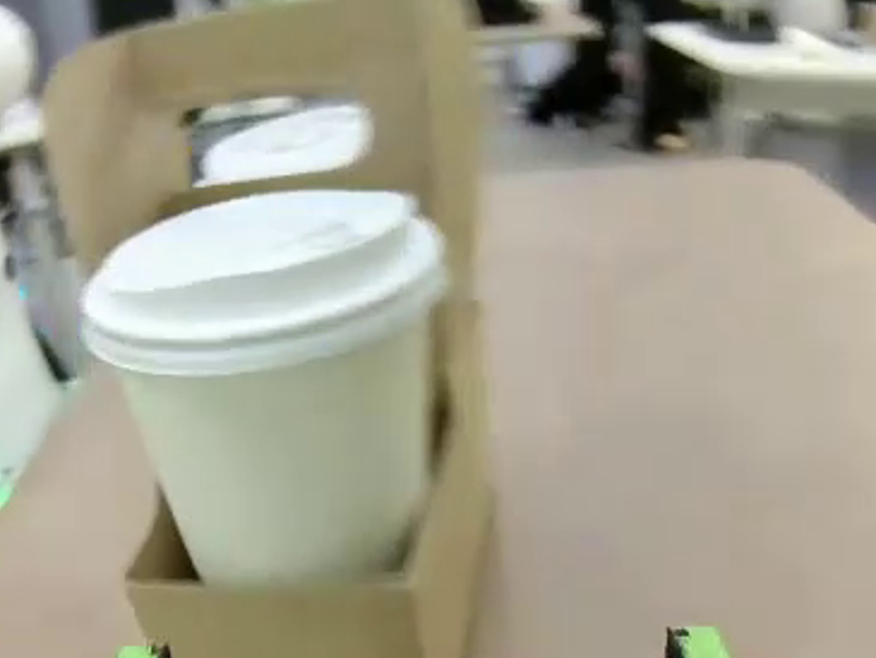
If the cup were slid straight up to the top edge of the photo, would it still be in the left half?
yes
Which way should a virtual pan shift the view, left or right, so that the cup drifts toward the centre?
left
